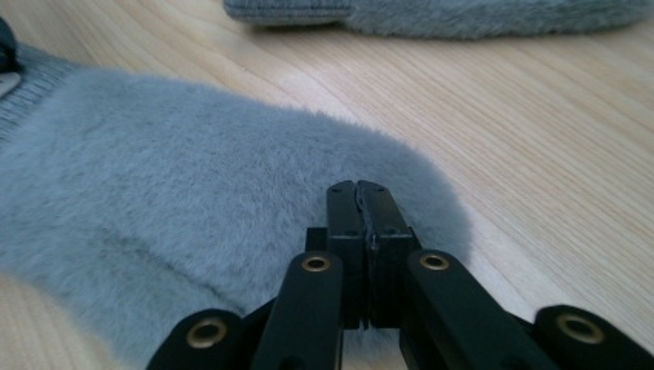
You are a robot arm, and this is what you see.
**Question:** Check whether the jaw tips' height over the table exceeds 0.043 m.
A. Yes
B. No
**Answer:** B

